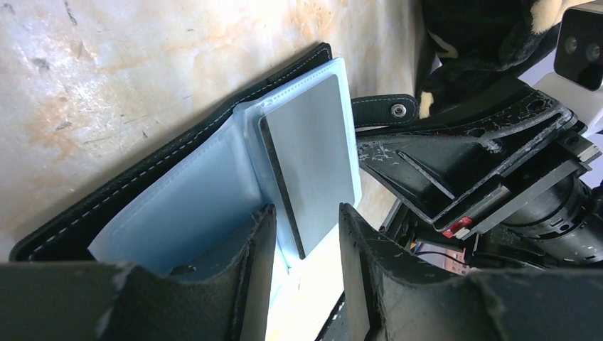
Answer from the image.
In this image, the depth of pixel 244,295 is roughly 7.5 cm.
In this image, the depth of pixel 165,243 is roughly 10.2 cm.
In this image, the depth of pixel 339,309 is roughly 25.8 cm.
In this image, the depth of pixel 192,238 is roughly 11.0 cm.
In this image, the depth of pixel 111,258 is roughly 8.8 cm.
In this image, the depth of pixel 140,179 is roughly 9.5 cm.
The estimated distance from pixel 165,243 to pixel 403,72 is 27.1 cm.
